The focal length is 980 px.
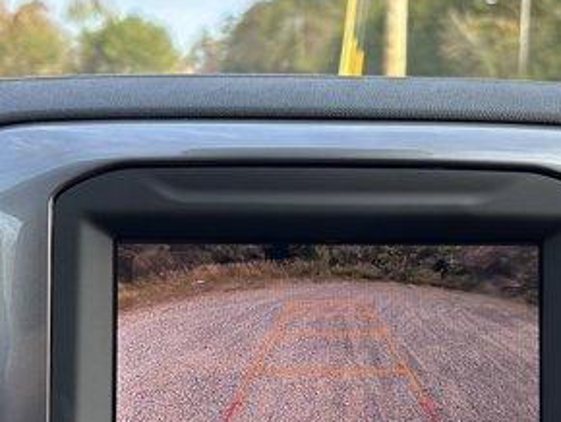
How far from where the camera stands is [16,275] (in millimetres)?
1455

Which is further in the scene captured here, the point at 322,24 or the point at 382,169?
the point at 322,24

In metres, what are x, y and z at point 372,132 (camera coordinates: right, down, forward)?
(0.14, -0.12, 1.50)

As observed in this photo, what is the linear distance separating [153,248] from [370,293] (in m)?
0.33

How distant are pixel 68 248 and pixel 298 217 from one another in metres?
0.34

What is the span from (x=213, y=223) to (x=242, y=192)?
0.20ft

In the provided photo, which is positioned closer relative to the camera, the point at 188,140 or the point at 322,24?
the point at 188,140

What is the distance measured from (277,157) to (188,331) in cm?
29

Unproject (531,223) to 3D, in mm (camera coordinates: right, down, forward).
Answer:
(376, 19, 1460)

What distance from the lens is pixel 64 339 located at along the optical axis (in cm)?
145

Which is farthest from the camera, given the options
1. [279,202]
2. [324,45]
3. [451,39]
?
[451,39]

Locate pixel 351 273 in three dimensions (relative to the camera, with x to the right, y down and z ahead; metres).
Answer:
(0.11, 0.10, 1.48)

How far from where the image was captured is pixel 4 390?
145cm

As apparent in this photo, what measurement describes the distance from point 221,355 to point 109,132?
38cm

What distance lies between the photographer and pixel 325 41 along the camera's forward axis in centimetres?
759

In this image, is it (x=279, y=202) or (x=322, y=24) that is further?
(x=322, y=24)

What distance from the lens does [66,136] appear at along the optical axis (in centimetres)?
150

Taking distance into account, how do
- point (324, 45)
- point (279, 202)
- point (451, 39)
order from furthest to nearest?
1. point (451, 39)
2. point (324, 45)
3. point (279, 202)

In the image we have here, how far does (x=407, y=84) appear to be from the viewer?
1590mm

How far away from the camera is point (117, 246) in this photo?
148 centimetres

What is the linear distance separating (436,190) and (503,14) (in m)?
13.5

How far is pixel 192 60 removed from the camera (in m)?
4.21

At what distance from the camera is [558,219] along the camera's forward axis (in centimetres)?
145
